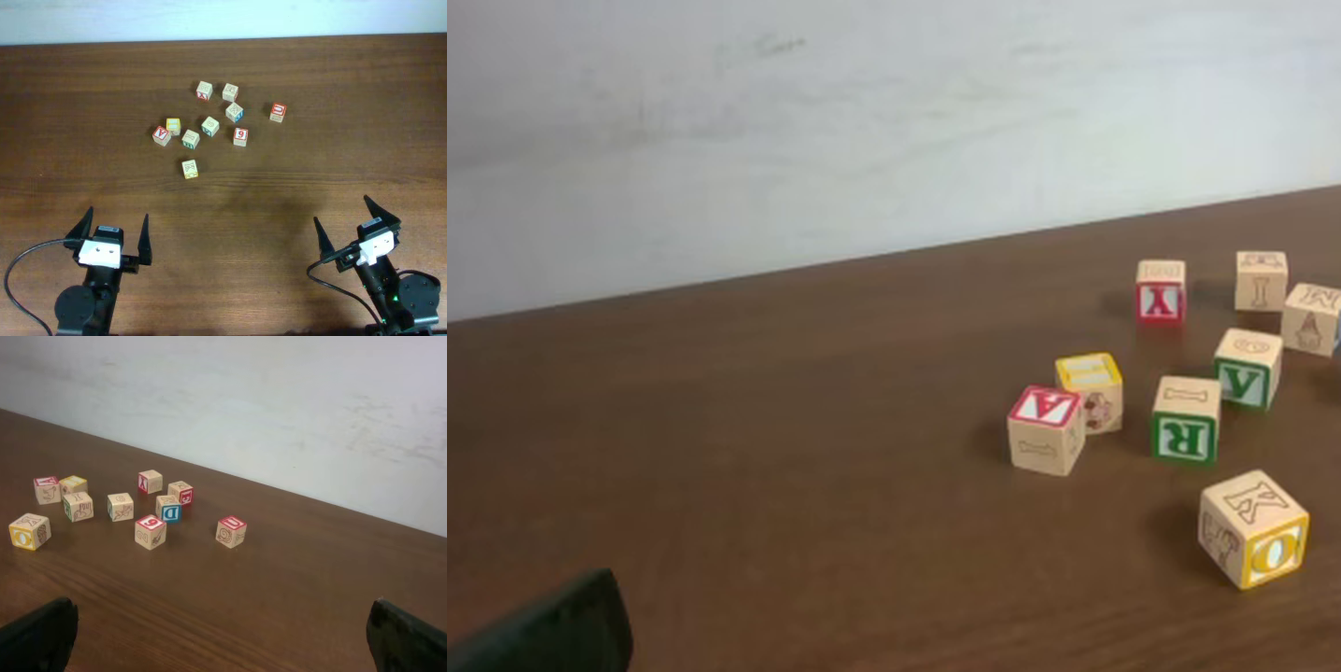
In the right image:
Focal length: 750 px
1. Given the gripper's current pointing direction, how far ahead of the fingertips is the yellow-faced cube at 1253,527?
6.2in more.
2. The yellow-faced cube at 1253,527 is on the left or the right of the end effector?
Going by the photo, right.
